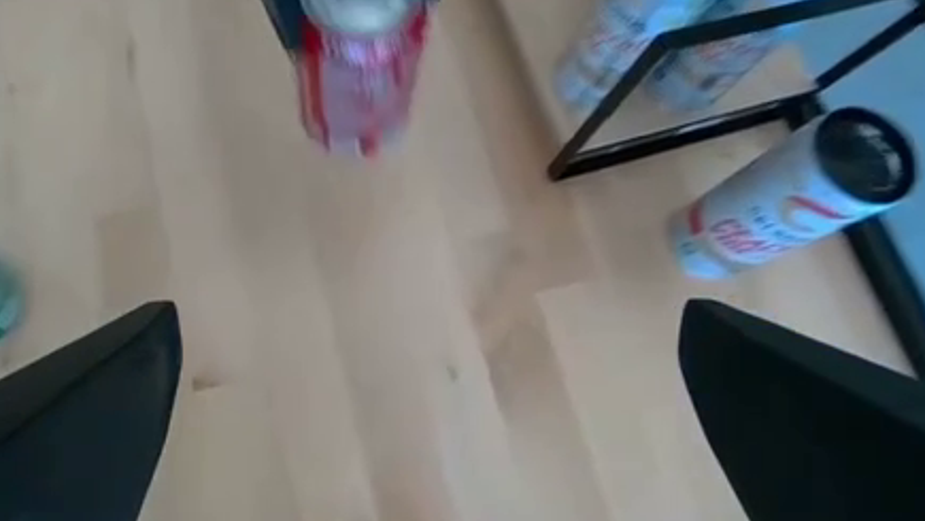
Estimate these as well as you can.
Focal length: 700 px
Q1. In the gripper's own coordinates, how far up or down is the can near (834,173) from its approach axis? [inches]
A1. 1.9 down

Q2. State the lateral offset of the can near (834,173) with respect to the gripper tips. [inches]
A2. 8.9 right

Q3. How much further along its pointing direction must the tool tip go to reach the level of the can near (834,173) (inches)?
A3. 9.4

